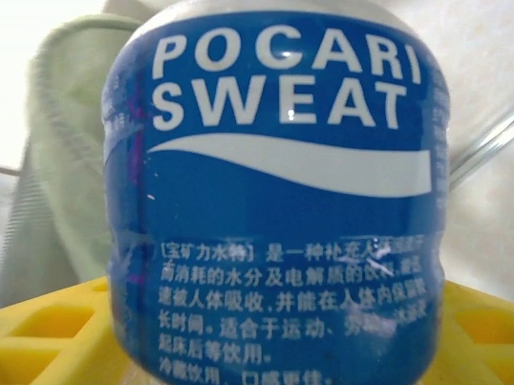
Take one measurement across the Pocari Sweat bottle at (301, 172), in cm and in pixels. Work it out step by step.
True span ≈ 6.9 cm
Endpoints: (105, 172), (447, 172)
Apparent span = 447 − 105 = 342 px
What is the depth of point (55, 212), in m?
0.243
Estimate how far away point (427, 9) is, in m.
0.477
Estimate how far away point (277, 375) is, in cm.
5.6
